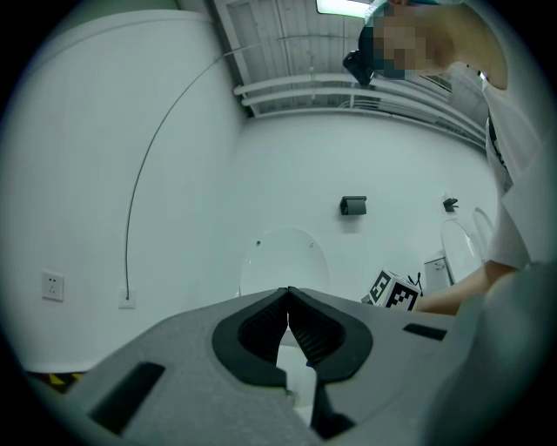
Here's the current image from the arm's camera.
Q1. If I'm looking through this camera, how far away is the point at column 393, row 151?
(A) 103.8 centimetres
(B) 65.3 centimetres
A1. A

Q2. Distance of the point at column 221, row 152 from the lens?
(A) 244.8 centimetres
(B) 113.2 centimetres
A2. B

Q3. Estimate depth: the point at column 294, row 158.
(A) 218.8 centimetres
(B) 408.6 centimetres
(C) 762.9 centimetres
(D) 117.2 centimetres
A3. D

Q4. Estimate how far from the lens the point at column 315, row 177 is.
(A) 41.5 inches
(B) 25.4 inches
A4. A

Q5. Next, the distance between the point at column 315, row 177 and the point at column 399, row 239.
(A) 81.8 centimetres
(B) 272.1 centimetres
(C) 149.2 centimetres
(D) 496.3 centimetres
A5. A

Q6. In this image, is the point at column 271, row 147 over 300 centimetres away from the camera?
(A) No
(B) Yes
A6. A

